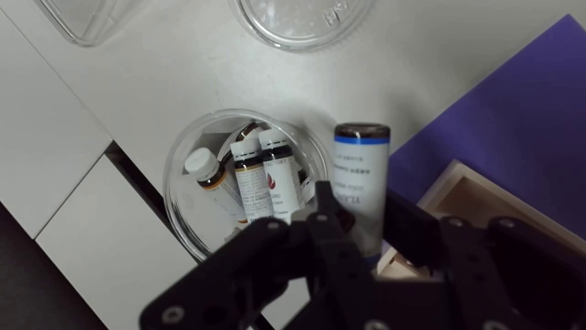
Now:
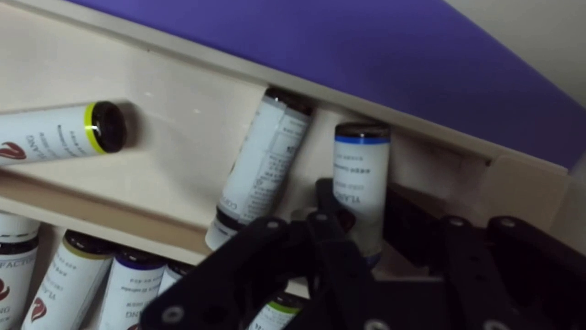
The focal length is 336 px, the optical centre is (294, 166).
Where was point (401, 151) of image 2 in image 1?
out of view
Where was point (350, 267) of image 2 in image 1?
on the gripper
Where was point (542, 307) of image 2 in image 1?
on the gripper
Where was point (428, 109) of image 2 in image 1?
out of view
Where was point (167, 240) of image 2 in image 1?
out of view
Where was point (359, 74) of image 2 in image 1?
out of view
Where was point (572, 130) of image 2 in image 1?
out of view
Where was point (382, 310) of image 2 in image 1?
on the gripper
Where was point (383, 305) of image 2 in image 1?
on the gripper
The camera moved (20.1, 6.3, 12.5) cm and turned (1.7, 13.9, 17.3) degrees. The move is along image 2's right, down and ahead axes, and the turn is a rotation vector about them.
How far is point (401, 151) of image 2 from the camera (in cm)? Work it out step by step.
Match in image 1: out of view, so can't triangulate
Depth by eye ≈ 17.0 cm
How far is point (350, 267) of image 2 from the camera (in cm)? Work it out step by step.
Match in image 1: it moves with the camera, so can't triangulate
Depth by eye ≈ 9.2 cm
